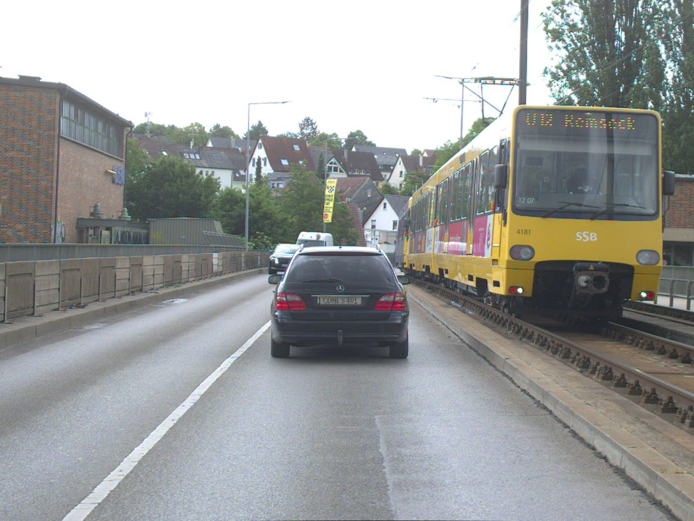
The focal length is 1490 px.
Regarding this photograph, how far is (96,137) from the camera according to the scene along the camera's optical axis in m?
79.9

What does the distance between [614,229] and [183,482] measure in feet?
48.6

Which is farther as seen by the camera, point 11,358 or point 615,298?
point 615,298

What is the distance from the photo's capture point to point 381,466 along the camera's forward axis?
34.3 ft

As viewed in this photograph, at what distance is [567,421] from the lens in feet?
42.1

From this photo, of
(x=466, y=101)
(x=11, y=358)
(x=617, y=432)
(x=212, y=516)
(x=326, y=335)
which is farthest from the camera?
(x=466, y=101)

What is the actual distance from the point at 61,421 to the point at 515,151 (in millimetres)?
13142

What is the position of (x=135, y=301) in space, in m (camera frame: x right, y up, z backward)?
(-4.61, -0.88, -32.48)

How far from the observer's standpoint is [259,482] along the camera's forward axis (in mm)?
9831

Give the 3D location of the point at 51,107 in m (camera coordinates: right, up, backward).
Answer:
(-14.38, 7.37, -72.64)

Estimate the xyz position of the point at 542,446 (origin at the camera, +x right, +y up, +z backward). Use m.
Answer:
(1.49, -1.41, -11.31)

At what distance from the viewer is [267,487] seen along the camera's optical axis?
9470 millimetres

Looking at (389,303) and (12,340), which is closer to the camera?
(389,303)

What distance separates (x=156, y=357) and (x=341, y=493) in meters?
10.6

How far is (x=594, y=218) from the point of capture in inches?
921

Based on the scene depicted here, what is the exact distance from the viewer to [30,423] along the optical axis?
1257cm

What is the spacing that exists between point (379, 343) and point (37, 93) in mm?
57492

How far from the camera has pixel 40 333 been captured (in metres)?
21.9

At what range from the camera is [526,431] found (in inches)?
483

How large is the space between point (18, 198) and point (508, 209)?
51.7 m

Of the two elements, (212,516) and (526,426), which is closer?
(212,516)

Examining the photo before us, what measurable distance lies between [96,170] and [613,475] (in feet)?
235

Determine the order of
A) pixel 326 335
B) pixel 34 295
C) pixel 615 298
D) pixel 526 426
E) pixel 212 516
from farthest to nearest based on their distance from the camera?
1. pixel 615 298
2. pixel 34 295
3. pixel 326 335
4. pixel 526 426
5. pixel 212 516
